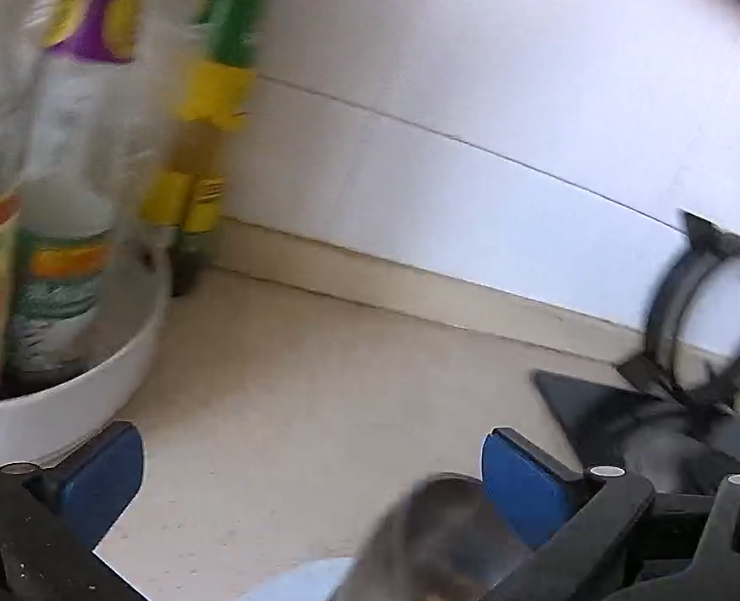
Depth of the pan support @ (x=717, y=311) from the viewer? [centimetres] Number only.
69.3
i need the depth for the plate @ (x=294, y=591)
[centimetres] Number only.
27.4
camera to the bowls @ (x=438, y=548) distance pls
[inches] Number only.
7.4
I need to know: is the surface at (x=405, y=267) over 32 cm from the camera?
Yes
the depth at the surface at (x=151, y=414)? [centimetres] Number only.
35.7
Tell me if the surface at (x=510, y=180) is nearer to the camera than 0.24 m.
No
